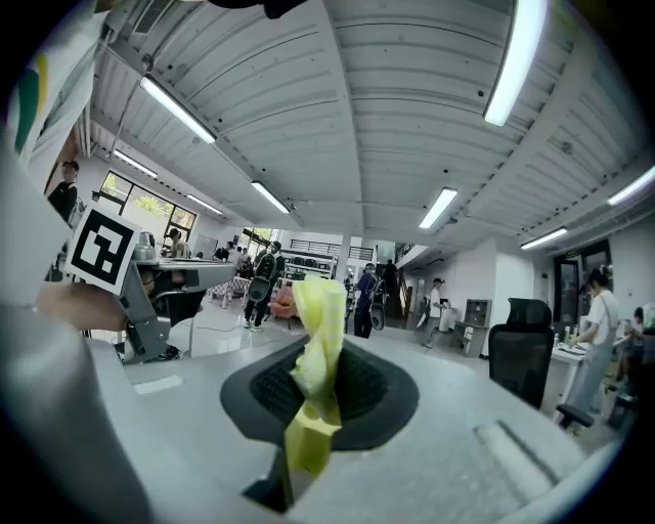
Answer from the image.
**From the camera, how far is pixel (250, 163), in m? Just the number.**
2.336

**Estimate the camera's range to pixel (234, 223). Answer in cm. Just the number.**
462.0

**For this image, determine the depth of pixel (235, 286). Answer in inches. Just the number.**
134.5

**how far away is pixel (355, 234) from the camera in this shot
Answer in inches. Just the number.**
166.6

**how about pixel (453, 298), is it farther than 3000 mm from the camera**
Yes

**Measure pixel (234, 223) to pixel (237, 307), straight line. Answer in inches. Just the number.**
108.5

